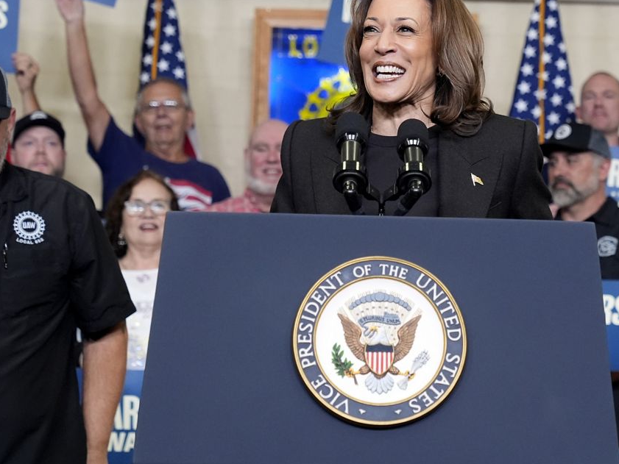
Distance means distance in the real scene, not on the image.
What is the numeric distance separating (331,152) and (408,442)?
0.76 metres

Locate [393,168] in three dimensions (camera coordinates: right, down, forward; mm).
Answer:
(155, -118, 2134)

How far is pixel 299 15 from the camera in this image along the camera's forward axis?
690 cm

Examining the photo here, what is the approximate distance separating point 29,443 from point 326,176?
3.45 ft

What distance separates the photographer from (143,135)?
5729 millimetres

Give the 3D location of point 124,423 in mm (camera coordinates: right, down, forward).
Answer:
(-636, 659, 3976)

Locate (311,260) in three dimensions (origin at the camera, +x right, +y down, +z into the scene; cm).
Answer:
(0, 4, 158)

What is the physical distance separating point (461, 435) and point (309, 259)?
31cm

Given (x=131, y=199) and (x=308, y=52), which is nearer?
(x=131, y=199)

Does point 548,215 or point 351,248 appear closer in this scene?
point 351,248

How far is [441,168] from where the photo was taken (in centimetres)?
209

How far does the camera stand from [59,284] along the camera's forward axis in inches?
110

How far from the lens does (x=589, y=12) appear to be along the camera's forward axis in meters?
7.01

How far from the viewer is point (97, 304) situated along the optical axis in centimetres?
285

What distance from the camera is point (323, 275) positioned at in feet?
5.14

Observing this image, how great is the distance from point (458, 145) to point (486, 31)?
5.02 meters

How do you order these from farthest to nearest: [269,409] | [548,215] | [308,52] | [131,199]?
1. [308,52]
2. [131,199]
3. [548,215]
4. [269,409]

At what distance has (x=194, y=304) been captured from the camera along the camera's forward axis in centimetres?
158

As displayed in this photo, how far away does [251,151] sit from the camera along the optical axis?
210 inches

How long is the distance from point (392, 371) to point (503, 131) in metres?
0.75

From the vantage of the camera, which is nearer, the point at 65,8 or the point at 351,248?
the point at 351,248

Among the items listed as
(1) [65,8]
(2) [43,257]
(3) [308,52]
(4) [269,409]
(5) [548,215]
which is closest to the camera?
(4) [269,409]

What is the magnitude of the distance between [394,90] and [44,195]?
3.63ft
